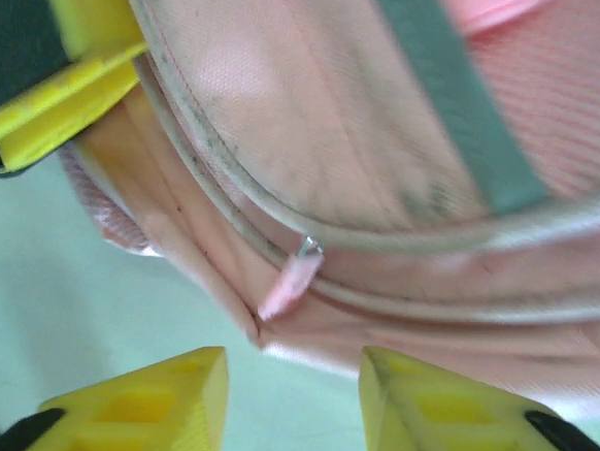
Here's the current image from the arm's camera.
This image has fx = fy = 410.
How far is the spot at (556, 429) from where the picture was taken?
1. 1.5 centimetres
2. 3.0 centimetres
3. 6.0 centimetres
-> 3
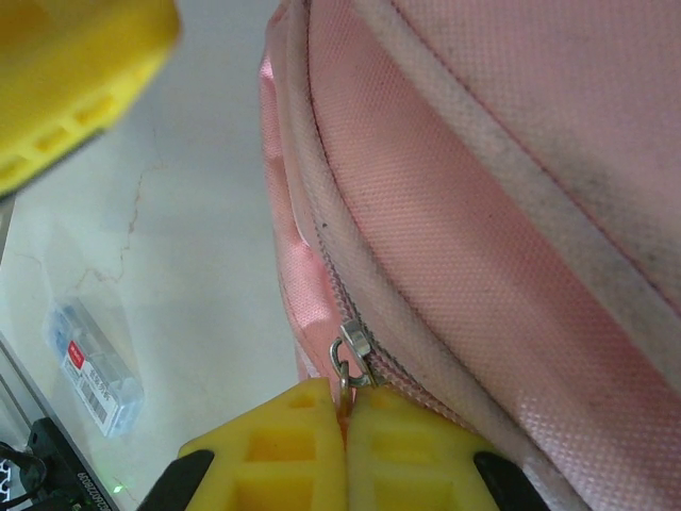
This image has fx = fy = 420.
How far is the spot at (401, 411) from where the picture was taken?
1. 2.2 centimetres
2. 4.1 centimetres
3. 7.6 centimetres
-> 3
